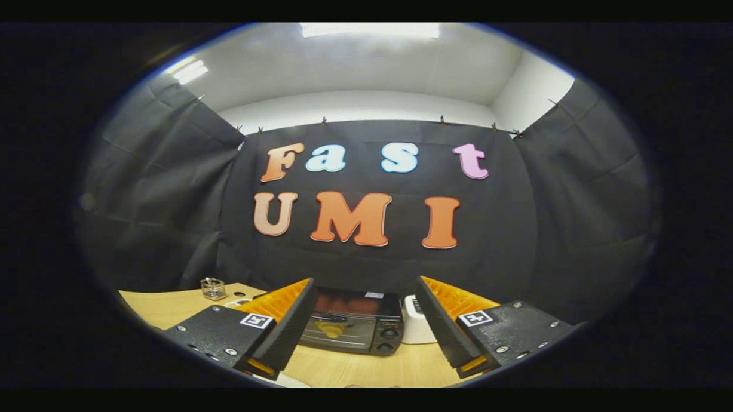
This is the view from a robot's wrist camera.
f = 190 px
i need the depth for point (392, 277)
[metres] I'd say 0.842 m.
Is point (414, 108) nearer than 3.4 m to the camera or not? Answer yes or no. yes
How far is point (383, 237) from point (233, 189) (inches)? It's about 43.7 in.
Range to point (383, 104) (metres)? 1.949 m, roughly.
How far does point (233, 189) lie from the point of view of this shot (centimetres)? It's roughly 113.7 cm from the lens.
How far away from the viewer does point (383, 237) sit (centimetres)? Somewhere near 90.8 cm.
